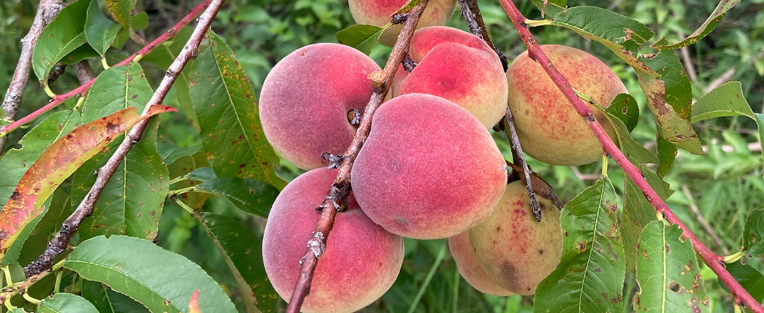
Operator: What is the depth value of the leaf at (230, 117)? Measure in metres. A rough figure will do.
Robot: 0.42 metres
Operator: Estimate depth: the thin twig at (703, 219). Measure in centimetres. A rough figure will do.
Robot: 71 centimetres
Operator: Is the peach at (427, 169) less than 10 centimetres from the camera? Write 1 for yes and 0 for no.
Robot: 0
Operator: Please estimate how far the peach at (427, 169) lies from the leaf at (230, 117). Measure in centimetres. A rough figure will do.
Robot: 15 centimetres
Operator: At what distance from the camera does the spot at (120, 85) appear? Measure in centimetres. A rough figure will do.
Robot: 39 centimetres
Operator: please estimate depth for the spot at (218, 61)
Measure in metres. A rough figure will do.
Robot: 0.43 metres
